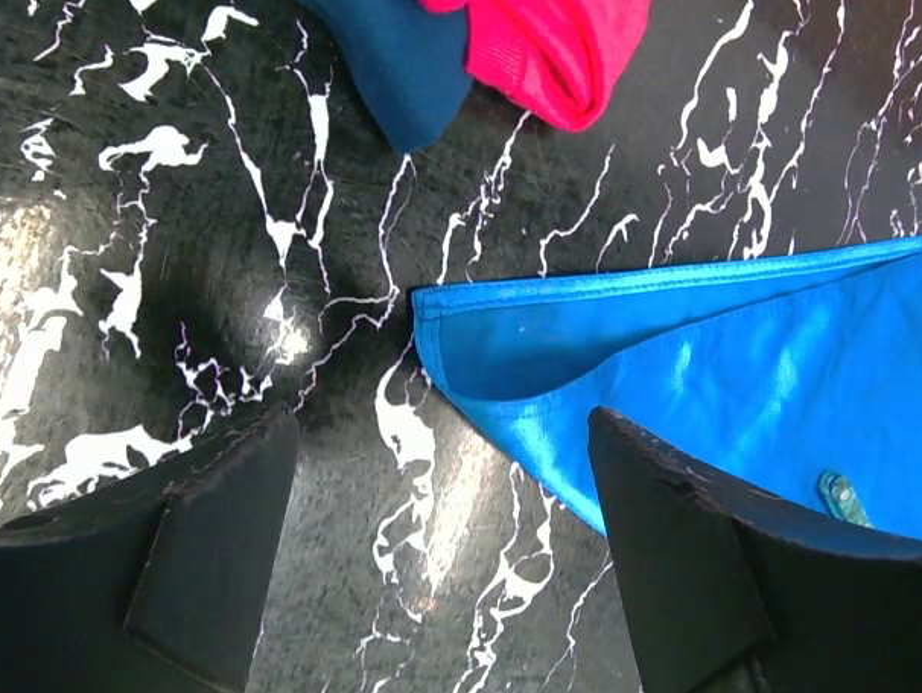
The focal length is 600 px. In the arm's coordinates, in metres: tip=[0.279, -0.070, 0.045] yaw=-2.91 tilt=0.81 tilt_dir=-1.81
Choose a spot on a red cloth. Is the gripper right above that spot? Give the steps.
Red cloth: pixel (554, 40)
Where the gripper would land: (396, 392)
Offset right in the picture ≈ 0.038 m
Offset up in the picture ≈ 0.099 m
Picture right, in the arm's axes = (cos(yaw), sin(yaw)) = (cos(-2.91), sin(-2.91)) = (-0.973, -0.230)
Picture up, in the arm's axes = (-sin(yaw), cos(yaw)) = (0.230, -0.973)
Move = offset right · picture right + offset up · picture up = 0.038 · (-0.973, -0.230) + 0.099 · (0.230, -0.973) = (-0.014, -0.105) m
Target = tip + move = (0.279, -0.070) + (-0.014, -0.105) = (0.265, -0.175) m
Distance to move = √((-0.014)² + (-0.105)²) = 0.106 m
Lined up (within 0.02 m)? 0.106 ≥ 0.02, so no
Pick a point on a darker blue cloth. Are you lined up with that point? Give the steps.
Darker blue cloth: pixel (784, 370)
Where the gripper would land: (396, 392)
Offset right in the picture ≈ 0.177 m
Offset up in the picture ≈ -0.007 m (measured parallel to the ground, though from here the point appears above the landing spot)
Picture right, in the arm's axes = (cos(yaw), sin(yaw)) = (cos(-2.91), sin(-2.91)) = (-0.973, -0.230)
Picture up, in the arm's axes = (-sin(yaw), cos(yaw)) = (0.230, -0.973)
Move = offset right · picture right + offset up · picture up = 0.177 · (-0.973, -0.230) + (-0.007) · (0.230, -0.973) = (-0.174, -0.034) m
Target = tip + move = (0.279, -0.070) + (-0.174, -0.034) = (0.105, -0.104) m
Distance to move = √((-0.174)² + (-0.034)²) = 0.177 m
Lined up (within 0.02 m)? 0.177 ≥ 0.02, so no
